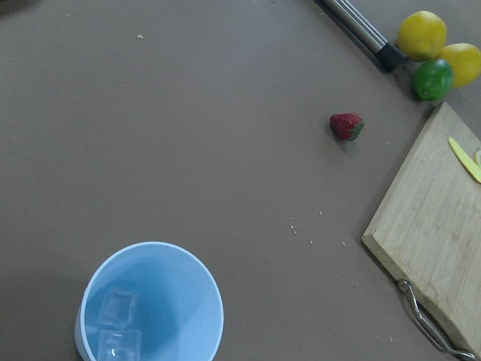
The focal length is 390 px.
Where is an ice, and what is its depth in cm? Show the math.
Location: (118, 346)
Endpoints: (98, 348), (139, 348)
Size in pixels = 139 - 98 = 41 px
True size ≈ 2.7 cm
Depth = focal length × true size / size in pixels = 390 × 2.7 / 41 = 25.7 cm
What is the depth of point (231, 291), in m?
0.322
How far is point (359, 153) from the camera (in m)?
0.471
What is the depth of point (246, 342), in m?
0.312
